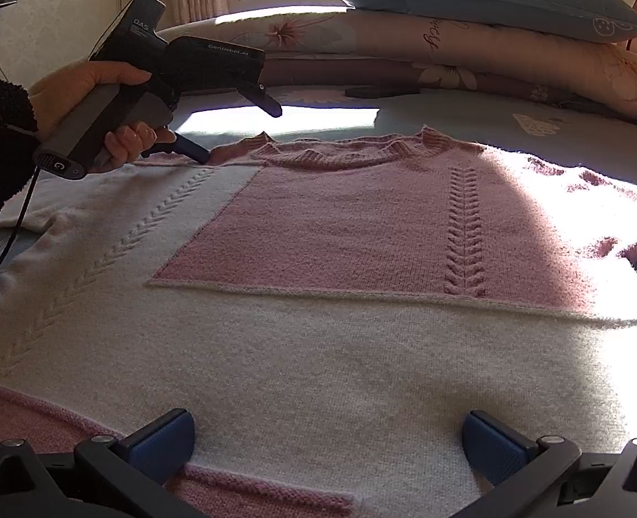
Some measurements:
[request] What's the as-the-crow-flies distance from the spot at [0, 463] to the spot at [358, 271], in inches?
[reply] 7.3
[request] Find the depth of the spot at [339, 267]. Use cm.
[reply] 22.6
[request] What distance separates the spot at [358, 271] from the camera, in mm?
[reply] 221
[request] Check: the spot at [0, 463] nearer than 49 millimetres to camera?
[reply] No
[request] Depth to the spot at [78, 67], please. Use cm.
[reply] 26.6
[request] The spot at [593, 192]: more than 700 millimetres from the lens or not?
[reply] No
